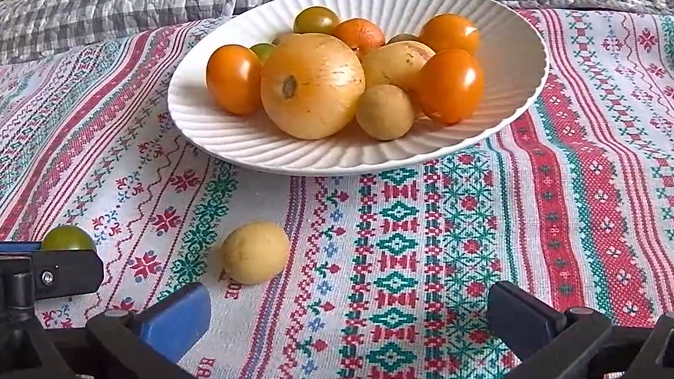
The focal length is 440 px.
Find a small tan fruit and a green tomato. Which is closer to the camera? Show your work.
Small tan fruit: at (383, 113), depth ≈ 19.1 cm
Green tomato: at (68, 236), depth ≈ 16.4 cm
Comparison: 16.4 < 19.1
Answer: green tomato
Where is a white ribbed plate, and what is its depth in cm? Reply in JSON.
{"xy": [511, 52], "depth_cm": 22.5}
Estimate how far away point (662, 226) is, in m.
0.166
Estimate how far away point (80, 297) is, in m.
0.173
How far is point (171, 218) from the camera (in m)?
0.211
